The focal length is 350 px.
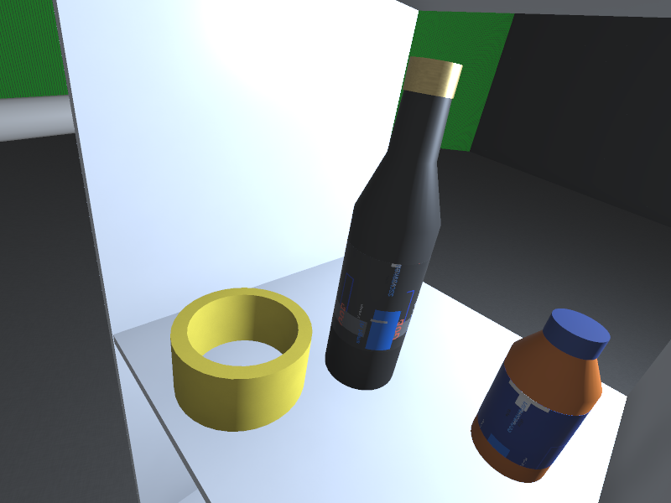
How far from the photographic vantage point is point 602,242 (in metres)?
1.700

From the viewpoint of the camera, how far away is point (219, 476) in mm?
203

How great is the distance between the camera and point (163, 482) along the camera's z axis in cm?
40.9

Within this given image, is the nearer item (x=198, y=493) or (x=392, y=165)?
(x=392, y=165)

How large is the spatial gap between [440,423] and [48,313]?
0.800 m

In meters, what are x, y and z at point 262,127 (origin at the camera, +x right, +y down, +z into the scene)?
(-0.063, -0.107, 0.300)

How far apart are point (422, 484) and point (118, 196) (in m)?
0.276

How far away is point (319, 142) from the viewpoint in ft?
1.159

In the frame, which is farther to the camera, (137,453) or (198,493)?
(198,493)

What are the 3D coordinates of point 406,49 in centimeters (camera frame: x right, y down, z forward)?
(7.8, -22.2, 38.5)

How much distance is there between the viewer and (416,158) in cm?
20.7

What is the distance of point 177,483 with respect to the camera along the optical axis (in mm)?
429

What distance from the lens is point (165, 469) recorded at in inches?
15.83

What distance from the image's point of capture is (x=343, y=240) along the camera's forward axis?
455mm

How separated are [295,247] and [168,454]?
27.4 cm

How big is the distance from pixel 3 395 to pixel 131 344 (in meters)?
0.467

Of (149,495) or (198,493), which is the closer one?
(149,495)

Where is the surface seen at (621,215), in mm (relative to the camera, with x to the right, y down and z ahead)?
(1852, -237, 2272)

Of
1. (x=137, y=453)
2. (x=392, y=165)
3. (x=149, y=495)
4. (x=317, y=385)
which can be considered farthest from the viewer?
(x=149, y=495)

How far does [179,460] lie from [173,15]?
1.465 feet

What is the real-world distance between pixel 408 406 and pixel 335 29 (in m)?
0.323

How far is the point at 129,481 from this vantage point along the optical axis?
467mm

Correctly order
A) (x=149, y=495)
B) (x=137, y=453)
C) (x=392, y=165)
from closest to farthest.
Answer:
1. (x=392, y=165)
2. (x=137, y=453)
3. (x=149, y=495)
